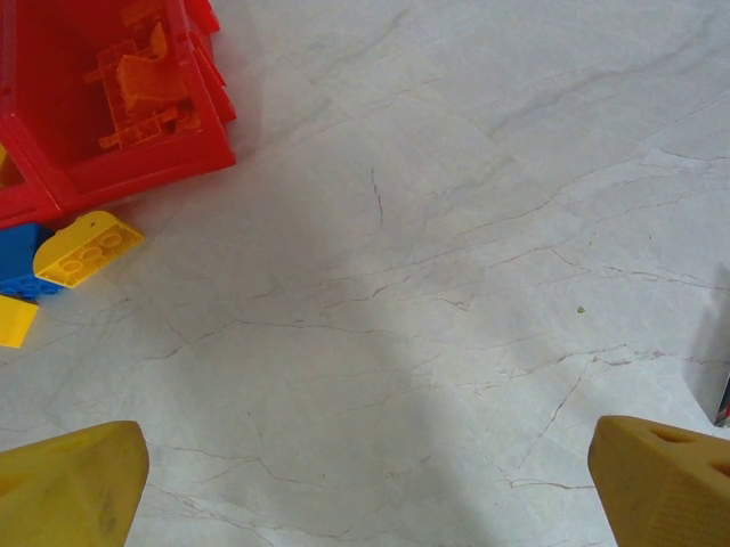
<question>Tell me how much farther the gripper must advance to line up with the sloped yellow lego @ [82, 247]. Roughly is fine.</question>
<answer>20 centimeters.</answer>
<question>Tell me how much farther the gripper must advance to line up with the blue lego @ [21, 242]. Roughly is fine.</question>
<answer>21 centimeters.</answer>
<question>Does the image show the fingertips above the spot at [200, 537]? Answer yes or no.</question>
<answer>Yes.</answer>
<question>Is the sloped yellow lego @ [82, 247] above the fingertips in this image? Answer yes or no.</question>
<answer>Yes.</answer>
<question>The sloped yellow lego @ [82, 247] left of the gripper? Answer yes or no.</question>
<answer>Yes.</answer>
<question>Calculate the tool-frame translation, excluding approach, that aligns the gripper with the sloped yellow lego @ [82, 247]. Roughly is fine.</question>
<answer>18 centimeters left, 4 centimeters down.</answer>
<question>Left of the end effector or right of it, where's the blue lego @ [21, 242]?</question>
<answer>Left.</answer>
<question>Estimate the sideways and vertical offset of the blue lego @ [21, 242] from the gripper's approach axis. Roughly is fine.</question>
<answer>23 centimeters left, 4 centimeters down.</answer>
